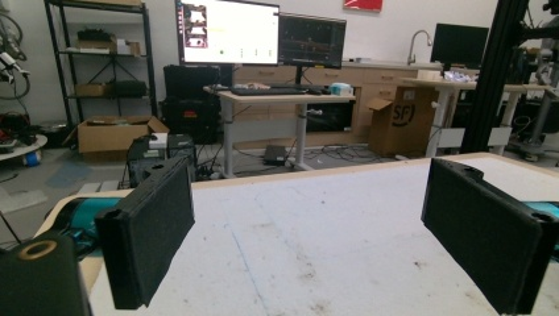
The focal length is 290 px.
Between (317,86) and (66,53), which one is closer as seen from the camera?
(317,86)

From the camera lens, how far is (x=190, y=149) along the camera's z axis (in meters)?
1.705

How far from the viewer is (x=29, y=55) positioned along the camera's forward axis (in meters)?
2.574

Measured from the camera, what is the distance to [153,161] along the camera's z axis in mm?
1418

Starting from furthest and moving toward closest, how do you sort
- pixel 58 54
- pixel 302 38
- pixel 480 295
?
pixel 58 54, pixel 302 38, pixel 480 295

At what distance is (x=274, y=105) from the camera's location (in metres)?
2.669

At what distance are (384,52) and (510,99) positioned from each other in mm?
1366

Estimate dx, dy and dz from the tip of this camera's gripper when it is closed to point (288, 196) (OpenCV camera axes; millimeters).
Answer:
(3, 52, 324)

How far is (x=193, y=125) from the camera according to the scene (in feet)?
9.349

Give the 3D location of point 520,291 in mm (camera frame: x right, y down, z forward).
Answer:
(52, 29, 62)

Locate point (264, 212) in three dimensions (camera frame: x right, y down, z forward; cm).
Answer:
(-2.1, 7.4, 38.8)

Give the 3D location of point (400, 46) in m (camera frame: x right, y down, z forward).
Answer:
(1.414, -1.313, 3.351)

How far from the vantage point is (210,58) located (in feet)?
5.517

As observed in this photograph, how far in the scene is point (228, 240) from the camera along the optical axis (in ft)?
1.067

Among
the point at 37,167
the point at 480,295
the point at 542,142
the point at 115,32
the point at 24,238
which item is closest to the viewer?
the point at 480,295

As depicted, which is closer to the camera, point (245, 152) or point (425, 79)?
point (425, 79)

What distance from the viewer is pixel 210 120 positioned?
2862 millimetres

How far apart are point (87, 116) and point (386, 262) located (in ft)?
10.896

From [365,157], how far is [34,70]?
3204 mm

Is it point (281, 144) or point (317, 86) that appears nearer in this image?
point (317, 86)

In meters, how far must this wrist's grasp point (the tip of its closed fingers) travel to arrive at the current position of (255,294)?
0.182

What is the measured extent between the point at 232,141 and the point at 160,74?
158.1cm

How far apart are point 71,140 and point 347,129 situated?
272.5cm

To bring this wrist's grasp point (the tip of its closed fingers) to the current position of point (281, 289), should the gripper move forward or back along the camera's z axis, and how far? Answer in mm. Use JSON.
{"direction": "forward", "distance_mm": 147}

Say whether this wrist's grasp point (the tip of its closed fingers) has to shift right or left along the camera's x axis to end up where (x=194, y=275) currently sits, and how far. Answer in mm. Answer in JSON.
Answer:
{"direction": "left", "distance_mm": 91}

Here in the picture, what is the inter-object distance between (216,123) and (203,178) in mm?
932

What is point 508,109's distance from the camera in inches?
99.54
